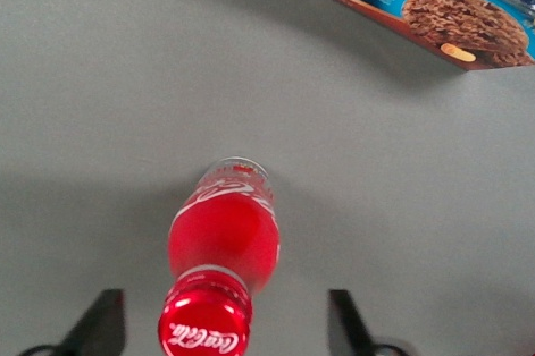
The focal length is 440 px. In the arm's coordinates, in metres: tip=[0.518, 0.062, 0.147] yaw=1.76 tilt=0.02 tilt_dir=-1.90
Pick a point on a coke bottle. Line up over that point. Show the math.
Coke bottle: pixel (222, 243)
Where the gripper would land: (220, 304)
Gap right in the image: about 0.001 m
Gap up in the image: about 0.019 m
Image right, in the arm's axes = (cos(yaw), sin(yaw)) = (cos(1.76), sin(1.76)) = (-0.188, 0.982)
Image up, in the arm's axes = (-sin(yaw), cos(yaw)) = (-0.982, -0.188)
Move = gap right * image right + gap up * image up = 0.001 * (-0.188, 0.982) + 0.019 * (-0.982, -0.188) = (-0.019, -0.003) m
New position = tip + move = (0.518, 0.062) + (-0.019, -0.003) = (0.499, 0.059) m
Distance to move = sqrt((-0.019)^2 + (-0.003)^2) = 0.019 m
Already lined up (within 0.02 m)? 0.019 < 0.02, so yes
